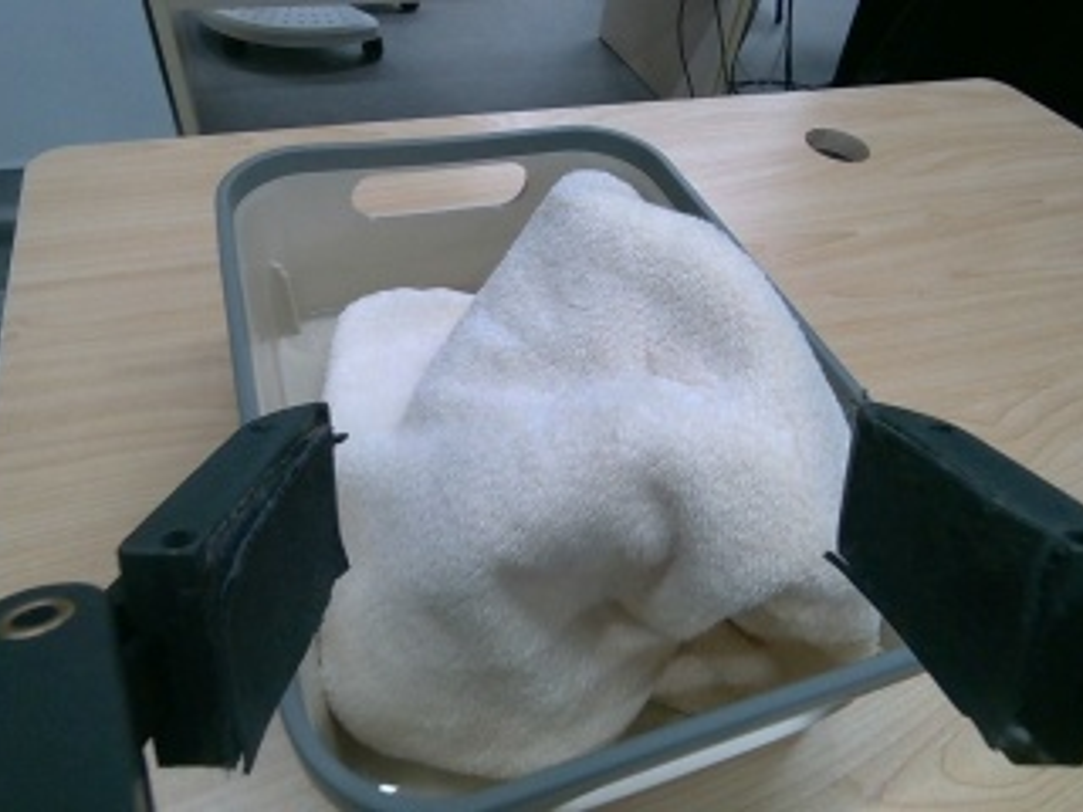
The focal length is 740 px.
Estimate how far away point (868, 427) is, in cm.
9.4
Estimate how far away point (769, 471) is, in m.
0.173
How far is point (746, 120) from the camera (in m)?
0.566
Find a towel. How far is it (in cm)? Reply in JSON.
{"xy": [590, 417], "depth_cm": 18.7}
